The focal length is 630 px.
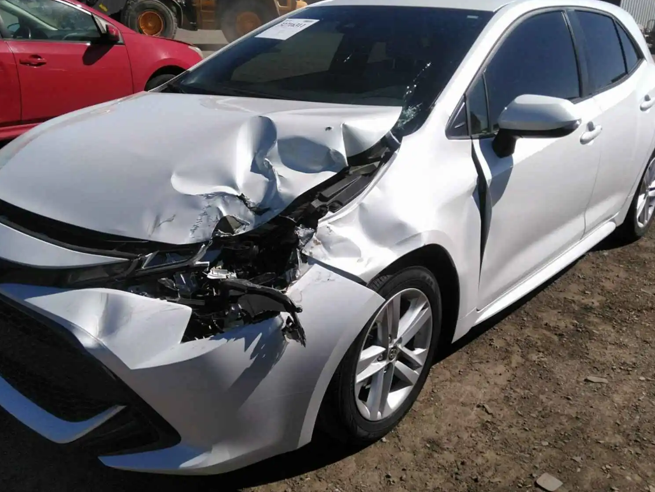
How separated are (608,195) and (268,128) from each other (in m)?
2.33

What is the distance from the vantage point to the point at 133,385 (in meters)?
1.79

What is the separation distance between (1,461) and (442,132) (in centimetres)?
208

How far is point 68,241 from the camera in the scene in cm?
198

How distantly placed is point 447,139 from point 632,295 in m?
2.01

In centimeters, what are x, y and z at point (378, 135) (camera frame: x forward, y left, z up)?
(230, -18, 40)

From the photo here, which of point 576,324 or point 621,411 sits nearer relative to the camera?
point 621,411

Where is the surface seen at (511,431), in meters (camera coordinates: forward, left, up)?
(2.62, -0.75, -0.76)

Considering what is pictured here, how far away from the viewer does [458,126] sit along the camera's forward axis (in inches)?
101

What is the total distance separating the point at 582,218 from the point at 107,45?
190 inches

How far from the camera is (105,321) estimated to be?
5.89 feet

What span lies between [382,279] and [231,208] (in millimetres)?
565

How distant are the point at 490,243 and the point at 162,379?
1.52m

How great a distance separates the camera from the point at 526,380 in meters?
2.96

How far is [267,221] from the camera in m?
2.01

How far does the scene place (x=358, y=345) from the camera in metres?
2.14

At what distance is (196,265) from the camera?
6.17 feet

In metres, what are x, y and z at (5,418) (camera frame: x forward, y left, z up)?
(2.55, 1.31, -0.70)

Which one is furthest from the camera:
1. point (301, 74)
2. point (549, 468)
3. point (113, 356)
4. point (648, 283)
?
point (648, 283)

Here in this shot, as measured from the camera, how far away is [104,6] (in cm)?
1560

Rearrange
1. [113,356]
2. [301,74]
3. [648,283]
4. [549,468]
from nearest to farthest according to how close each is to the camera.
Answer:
1. [113,356]
2. [549,468]
3. [301,74]
4. [648,283]

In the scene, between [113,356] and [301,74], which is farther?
[301,74]
